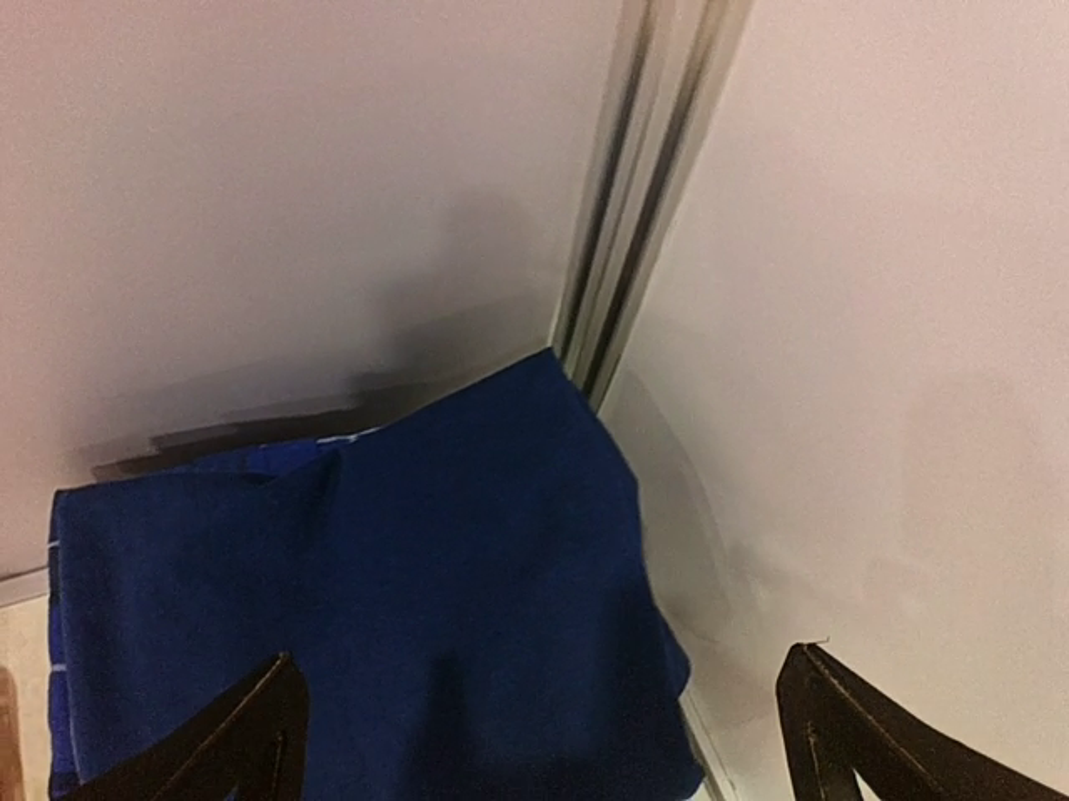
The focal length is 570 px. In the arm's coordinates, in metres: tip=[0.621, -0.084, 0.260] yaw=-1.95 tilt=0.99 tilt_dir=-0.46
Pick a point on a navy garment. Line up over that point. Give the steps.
Navy garment: at (443, 568)
Going straight down, the gripper lands at: (510, 704)
Error right in the image ≈ -0.024 m
Error up in the image ≈ 0.050 m
Image right, in the arm's axes = (cos(yaw), sin(yaw)) = (cos(-1.95), sin(-1.95)) = (-0.370, -0.929)
Image up, in the arm's axes = (-sin(yaw), cos(yaw)) = (0.929, -0.370)
Move = error right × image right + error up × image up = -0.024 × (-0.370, -0.929) + 0.050 × (0.929, -0.370) = (0.055, 0.004) m
Goal = tip + move = (0.621, -0.084) + (0.055, 0.004) = (0.676, -0.080) m
Distance to move = √(0.055² + 0.004²) = 0.055 m
Lined up before moving (within 0.02 m)? 0.055 ≥ 0.02, so no
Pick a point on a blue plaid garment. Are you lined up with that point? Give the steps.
Blue plaid garment: at (279, 458)
Going straight down, the gripper lands at: (510, 704)
Error right in the image ≈ -0.103 m
Error up in the image ≈ 0.102 m
Image right, in the arm's axes = (cos(yaw), sin(yaw)) = (cos(-1.95), sin(-1.95)) = (-0.370, -0.929)
Image up, in the arm's axes = (-sin(yaw), cos(yaw)) = (0.929, -0.370)
Move = error right × image right + error up × image up = -0.103 × (-0.370, -0.929) + 0.102 × (0.929, -0.370) = (0.133, 0.058) m
Goal = tip + move = (0.621, -0.084) + (0.133, 0.058) = (0.754, -0.026) m
Distance to move = √(0.133² + 0.058²) = 0.145 m
Lined up (within 0.02 m)? 0.145 ≥ 0.02, so no
